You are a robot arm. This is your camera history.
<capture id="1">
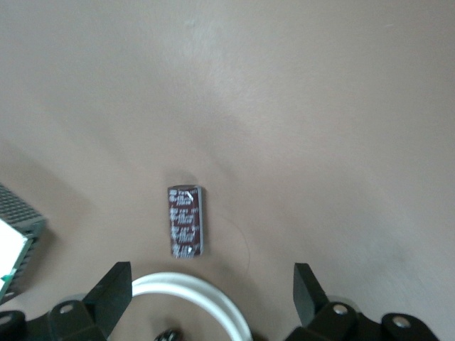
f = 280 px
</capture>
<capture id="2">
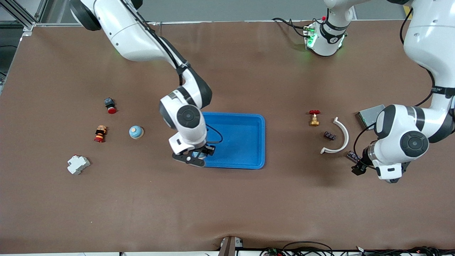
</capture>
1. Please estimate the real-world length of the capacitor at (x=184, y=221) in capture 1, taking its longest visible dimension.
approximately 65 mm
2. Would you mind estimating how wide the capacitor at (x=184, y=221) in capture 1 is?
approximately 28 mm
